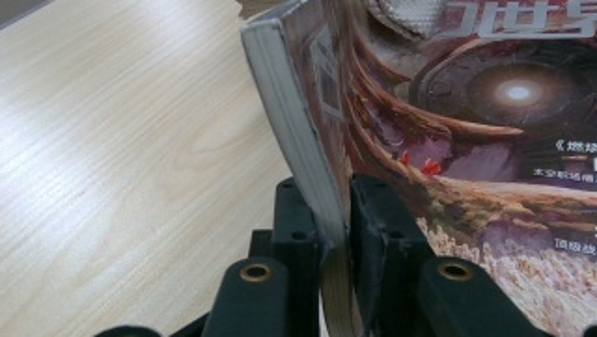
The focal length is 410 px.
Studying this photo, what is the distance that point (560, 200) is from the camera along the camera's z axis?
153 mm

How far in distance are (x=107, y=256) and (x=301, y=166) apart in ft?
0.48

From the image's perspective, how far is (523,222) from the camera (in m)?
0.15

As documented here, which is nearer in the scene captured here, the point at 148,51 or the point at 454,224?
the point at 454,224

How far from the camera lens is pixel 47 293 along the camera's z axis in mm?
181

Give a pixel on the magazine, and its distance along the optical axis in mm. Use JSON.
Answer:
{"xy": [480, 142], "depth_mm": 182}

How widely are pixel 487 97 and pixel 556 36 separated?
0.07 metres

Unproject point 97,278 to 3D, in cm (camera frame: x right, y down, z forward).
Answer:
(-9.1, 5.0, 18.2)

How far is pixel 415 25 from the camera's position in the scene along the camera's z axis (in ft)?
0.72

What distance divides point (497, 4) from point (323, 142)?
9.24 inches

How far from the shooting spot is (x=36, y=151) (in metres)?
0.26

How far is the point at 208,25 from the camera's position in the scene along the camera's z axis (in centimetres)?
33.3

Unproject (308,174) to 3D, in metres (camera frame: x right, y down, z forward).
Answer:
(0.002, 0.001, 0.082)

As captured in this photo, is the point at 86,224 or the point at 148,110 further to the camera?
the point at 148,110

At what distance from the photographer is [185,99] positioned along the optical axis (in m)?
0.27

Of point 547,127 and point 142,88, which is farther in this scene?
point 142,88

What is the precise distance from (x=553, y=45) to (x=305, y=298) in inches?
8.55

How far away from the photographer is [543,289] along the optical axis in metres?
0.12
